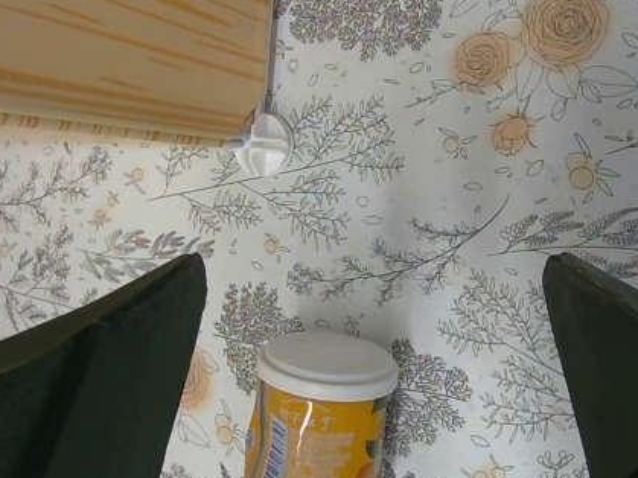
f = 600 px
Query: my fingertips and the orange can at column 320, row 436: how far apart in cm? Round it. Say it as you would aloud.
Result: Thirteen centimetres.
